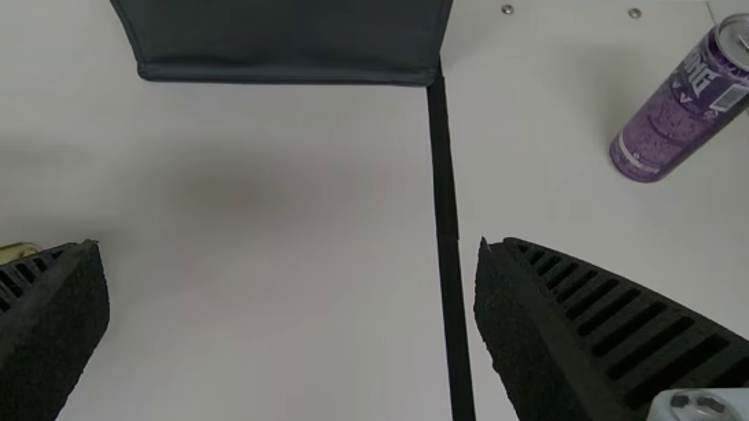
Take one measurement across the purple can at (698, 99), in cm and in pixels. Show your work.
Actual size ≈ 5.7 cm
Edges: (672, 73), (725, 126)
Apparent size = √((725 - 672)² + (126 - 73)²) = 75 px
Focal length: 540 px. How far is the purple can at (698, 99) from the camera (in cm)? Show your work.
Distance from the camera = focal length × actual size / apparent size = 540 × 5.7 / 75 = 41.0 cm
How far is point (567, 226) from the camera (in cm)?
47.9
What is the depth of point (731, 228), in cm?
48.1
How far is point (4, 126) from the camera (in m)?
0.517
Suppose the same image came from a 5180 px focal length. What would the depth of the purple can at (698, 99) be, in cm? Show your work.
Distance from the camera = focal length × actual size / apparent size = 5180 × 5.7 / 75 = 393.7 cm
